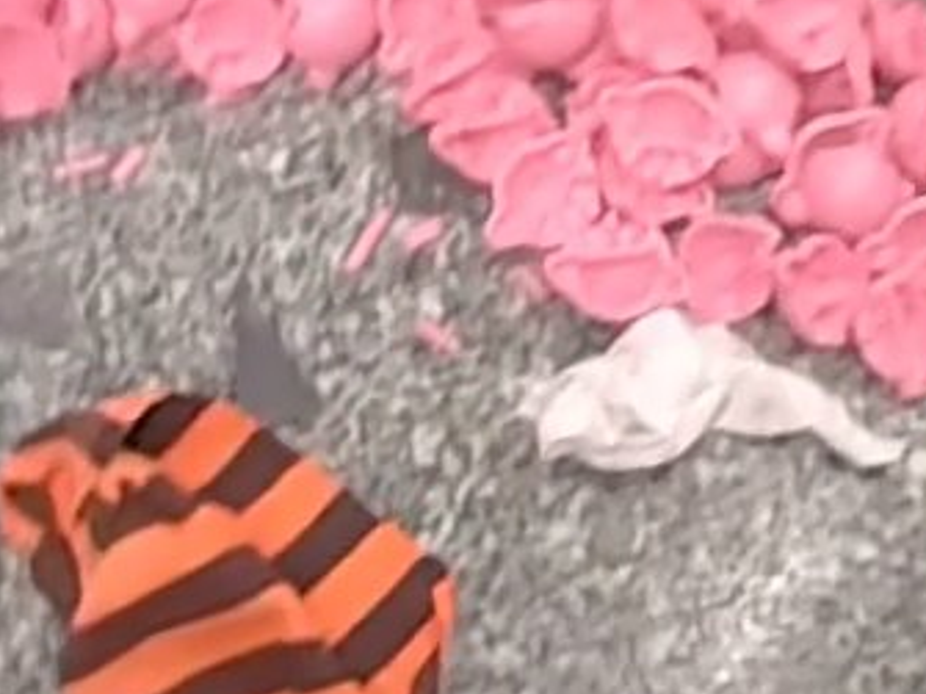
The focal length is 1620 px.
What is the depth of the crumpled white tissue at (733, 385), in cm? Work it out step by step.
Edges: (536, 448), (903, 444)
Actual size ≈ 9.8 cm
Size in pixels = √((903 − 536)² + (448 − 444)²) = 367 px
Distance = focal length × actual size / size in pixels = 1620 × 9.8 / 367 = 43.3 cm
